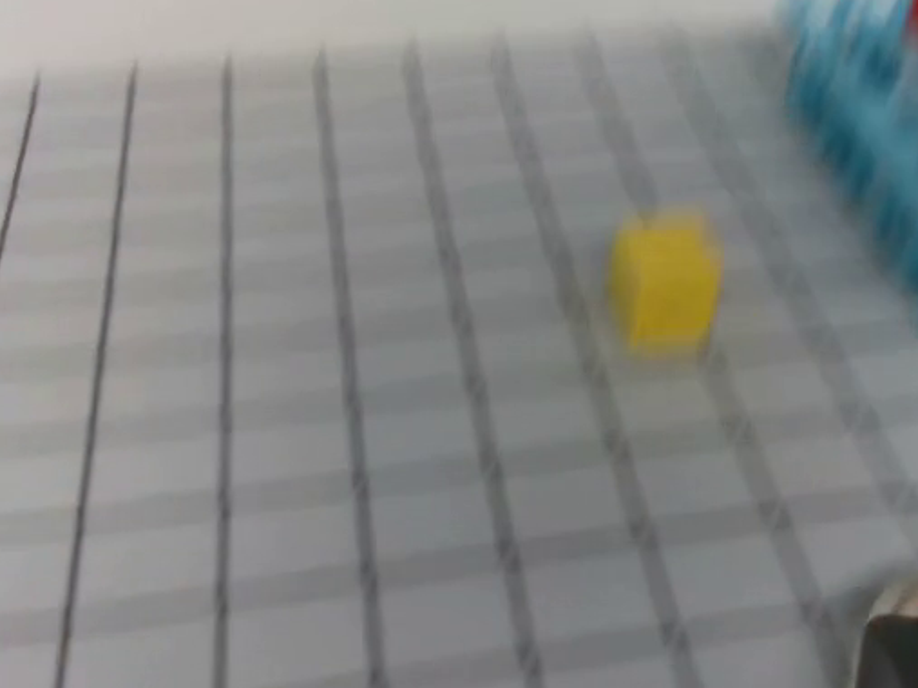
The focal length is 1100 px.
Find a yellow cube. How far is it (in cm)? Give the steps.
Location: (663, 267)
Edge pixels: (666, 214), (666, 350)
Apparent size = 350 - 214 = 136 px
Physical size ≈ 5.9 cm
Distance from the camera = focal length · physical size / apparent size = 1100 · 5.9 / 136 = 47.7 cm
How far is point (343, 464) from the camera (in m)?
0.431
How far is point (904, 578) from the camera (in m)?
0.396
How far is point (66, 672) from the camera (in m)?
0.365
